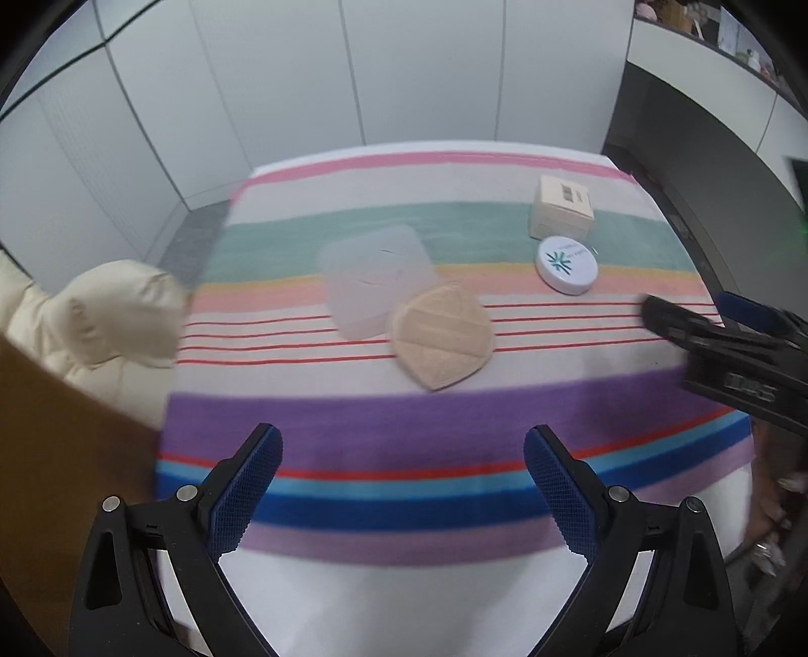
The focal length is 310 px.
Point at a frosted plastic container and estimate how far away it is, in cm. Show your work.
Position in the image: (371, 272)
Edge pixels: (326, 297), (432, 264)
Apparent size = sqrt((432 - 326)**2 + (297 - 264)**2) = 111 px
Physical size ~ 8.0 cm
Depth = focal length * physical size / apparent size = 310 * 8.0 / 111 = 22.3 cm
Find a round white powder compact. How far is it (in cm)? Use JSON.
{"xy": [565, 263], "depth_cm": 22.8}
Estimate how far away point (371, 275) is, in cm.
21.9
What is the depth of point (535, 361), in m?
0.208
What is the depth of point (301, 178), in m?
0.336
